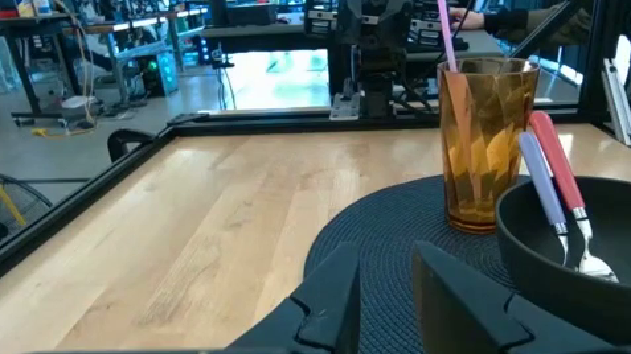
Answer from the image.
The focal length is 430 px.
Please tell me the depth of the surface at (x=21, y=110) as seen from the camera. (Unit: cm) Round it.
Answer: 462 cm
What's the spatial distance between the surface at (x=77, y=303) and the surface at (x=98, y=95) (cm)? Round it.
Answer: 478 cm
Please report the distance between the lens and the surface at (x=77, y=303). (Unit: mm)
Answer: 376 mm
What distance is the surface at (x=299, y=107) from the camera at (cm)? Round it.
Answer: 84 cm
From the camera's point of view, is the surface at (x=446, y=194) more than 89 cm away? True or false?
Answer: false
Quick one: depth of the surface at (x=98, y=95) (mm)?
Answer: 4587 mm
